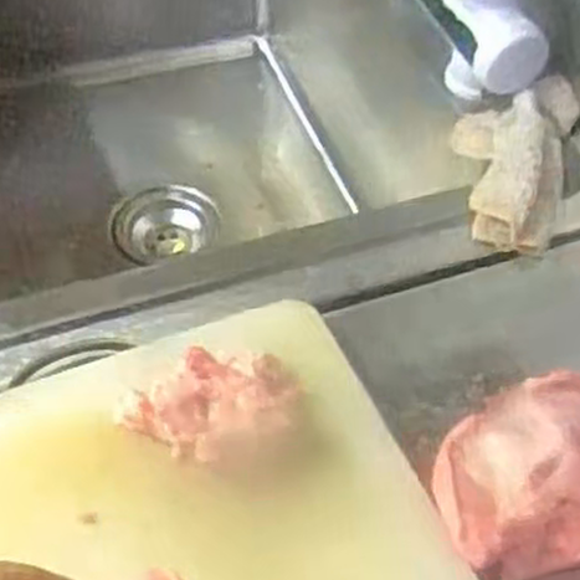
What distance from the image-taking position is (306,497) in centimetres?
55.9

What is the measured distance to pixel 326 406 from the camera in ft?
1.921

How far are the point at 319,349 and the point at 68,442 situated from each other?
0.515 ft

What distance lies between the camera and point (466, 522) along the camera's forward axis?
0.541m

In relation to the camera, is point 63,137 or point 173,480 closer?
point 173,480

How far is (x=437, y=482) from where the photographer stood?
0.560 m

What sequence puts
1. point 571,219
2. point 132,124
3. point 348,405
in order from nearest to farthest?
1. point 348,405
2. point 571,219
3. point 132,124

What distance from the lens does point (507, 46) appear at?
73.1cm

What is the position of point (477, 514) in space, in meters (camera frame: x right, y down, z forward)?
(0.103, 0.124, 0.541)

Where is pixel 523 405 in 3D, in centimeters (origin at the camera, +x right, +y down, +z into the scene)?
(13.9, 6.8, 58.4)

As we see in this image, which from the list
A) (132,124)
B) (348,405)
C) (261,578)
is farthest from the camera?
(132,124)

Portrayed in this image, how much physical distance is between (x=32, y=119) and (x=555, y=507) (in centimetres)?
80.7

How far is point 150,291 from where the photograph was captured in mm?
684

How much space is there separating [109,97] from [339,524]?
73.6 centimetres

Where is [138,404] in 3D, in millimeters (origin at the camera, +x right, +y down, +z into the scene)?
(-88, 66, 578)

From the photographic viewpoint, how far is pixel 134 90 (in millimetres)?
1159

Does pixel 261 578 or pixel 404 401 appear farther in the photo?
pixel 404 401

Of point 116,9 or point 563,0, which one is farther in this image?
point 116,9

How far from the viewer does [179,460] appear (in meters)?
0.567

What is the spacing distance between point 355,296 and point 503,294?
10.3 centimetres

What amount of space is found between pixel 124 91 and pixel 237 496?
70.9cm

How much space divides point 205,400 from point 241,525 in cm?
7.5

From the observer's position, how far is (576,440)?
55.3 centimetres
